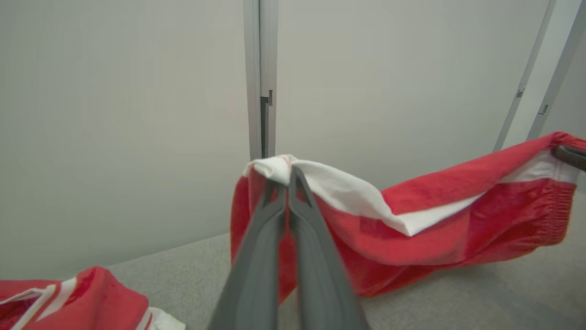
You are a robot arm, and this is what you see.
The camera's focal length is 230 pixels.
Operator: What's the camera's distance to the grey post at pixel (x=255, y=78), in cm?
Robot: 47.5 cm
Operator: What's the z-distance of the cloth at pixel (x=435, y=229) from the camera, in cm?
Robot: 16.8 cm
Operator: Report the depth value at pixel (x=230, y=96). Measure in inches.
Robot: 18.3 in
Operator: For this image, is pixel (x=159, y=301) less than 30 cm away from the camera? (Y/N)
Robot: Y
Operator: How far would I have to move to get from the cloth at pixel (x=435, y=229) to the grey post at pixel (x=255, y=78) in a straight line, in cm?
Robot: 42.6 cm
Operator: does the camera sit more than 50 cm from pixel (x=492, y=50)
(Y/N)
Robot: Y
